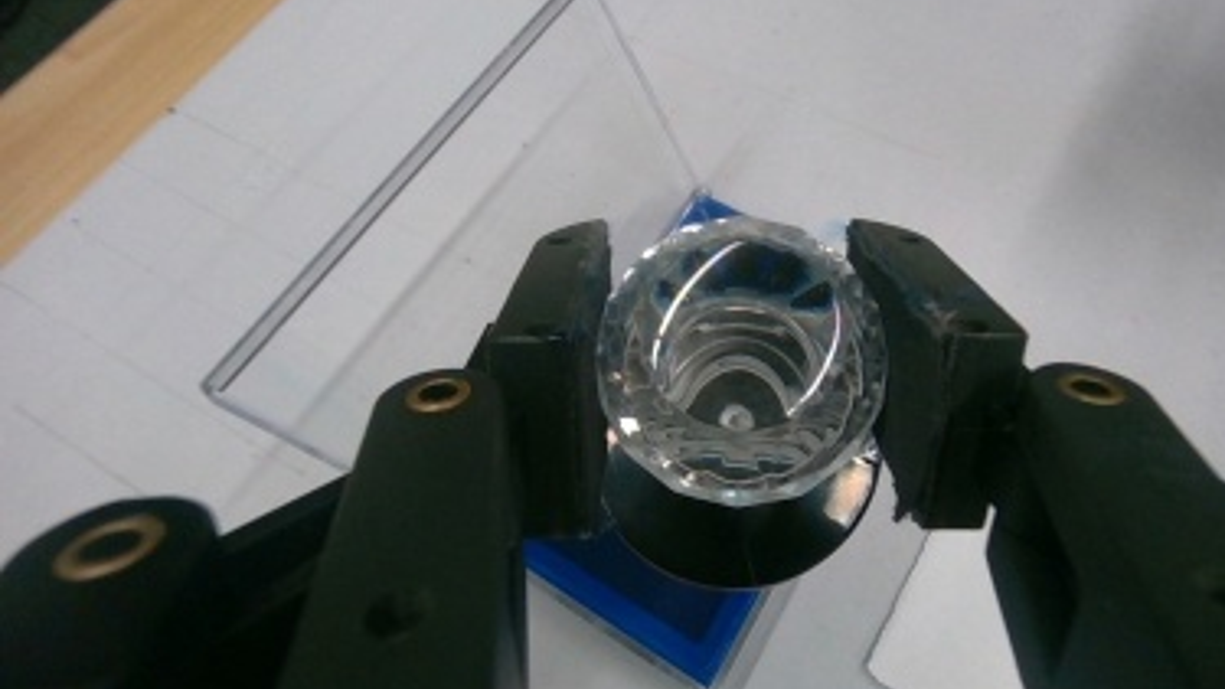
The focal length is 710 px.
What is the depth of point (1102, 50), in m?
0.288
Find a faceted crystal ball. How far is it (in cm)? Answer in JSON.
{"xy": [743, 334], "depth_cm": 9.9}
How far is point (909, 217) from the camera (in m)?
0.260
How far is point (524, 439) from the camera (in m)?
0.083
